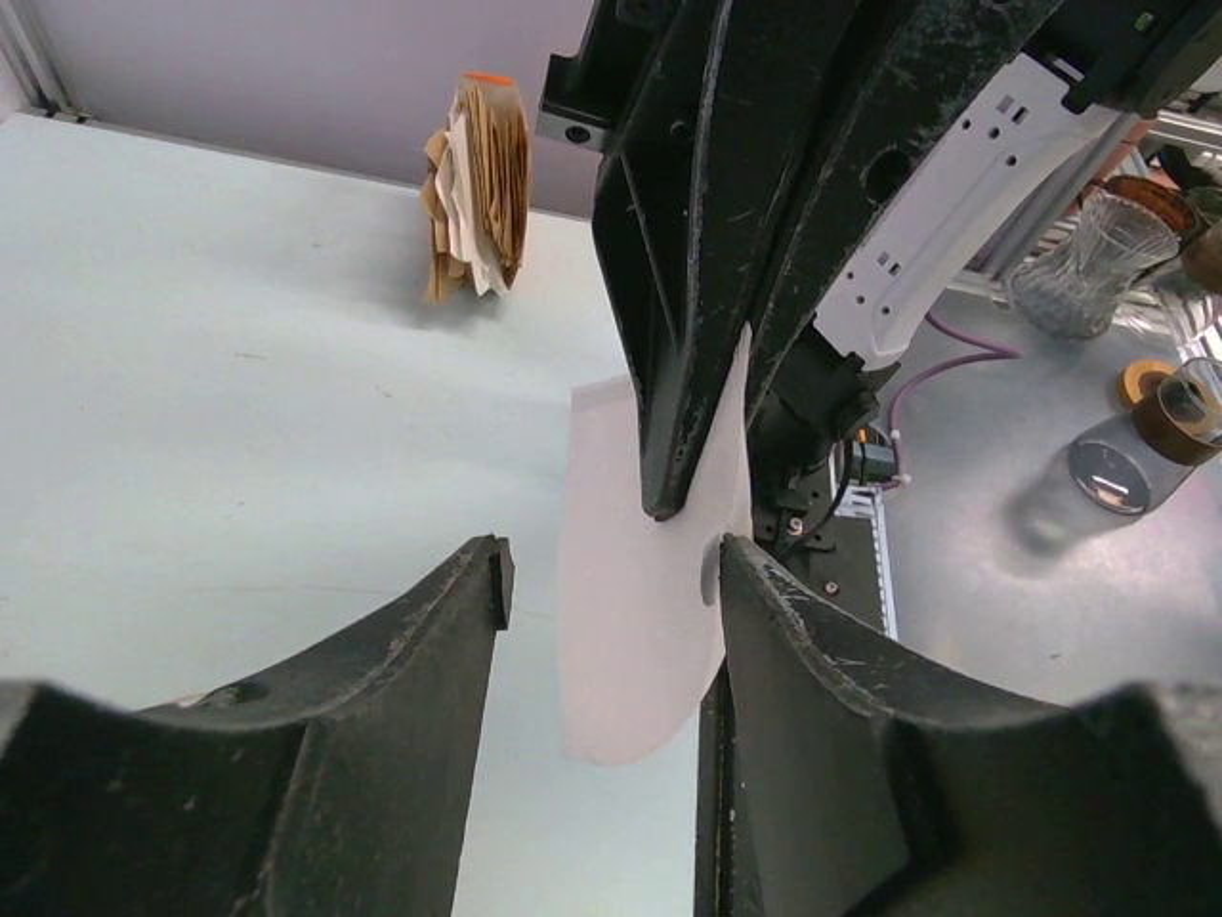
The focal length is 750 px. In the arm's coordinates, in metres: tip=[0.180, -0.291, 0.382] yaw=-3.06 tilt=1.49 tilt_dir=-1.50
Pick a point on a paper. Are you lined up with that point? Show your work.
Paper: pixel (642, 644)
Going straight down, the gripper lands at: (576, 665)
Gap right in the picture ≈ 0.014 m
Gap up in the picture ≈ -0.001 m
Picture right, in the arm's axes = (cos(yaw), sin(yaw)) = (cos(-3.06), sin(-3.06)) = (-0.997, -0.082)
Picture up, in the arm's axes = (-sin(yaw), cos(yaw)) = (0.082, -0.997)
Move = gap right × picture right + gap up × picture up = 0.014 × (-0.997, -0.082) + (-0.001) × (0.082, -0.997) = (-0.014, 0.000) m
New position = tip + move = (0.180, -0.291) + (-0.014, 0.000) = (0.166, -0.291) m
Length of the move = √((-0.014)² + 0.000²) = 0.014 m
Lined up (within 0.02 m)? 0.014 < 0.02, so yes
